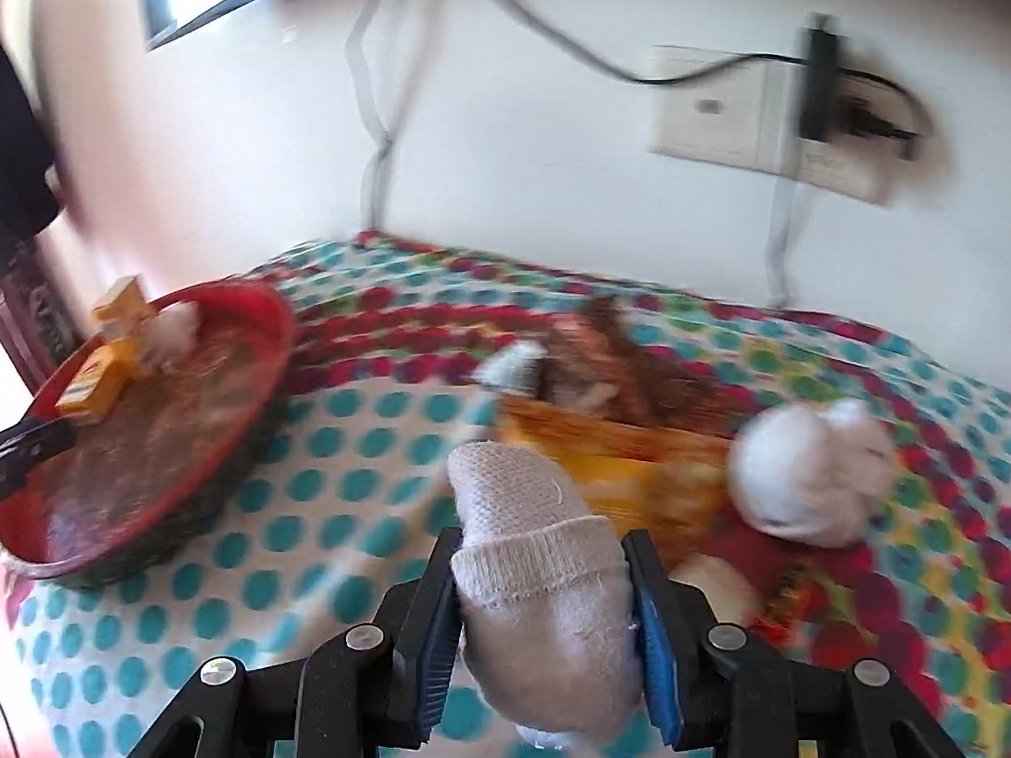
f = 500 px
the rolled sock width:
0.035 meters
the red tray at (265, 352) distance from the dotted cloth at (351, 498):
0.190 meters
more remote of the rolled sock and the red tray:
the red tray
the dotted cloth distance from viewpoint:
0.263 meters
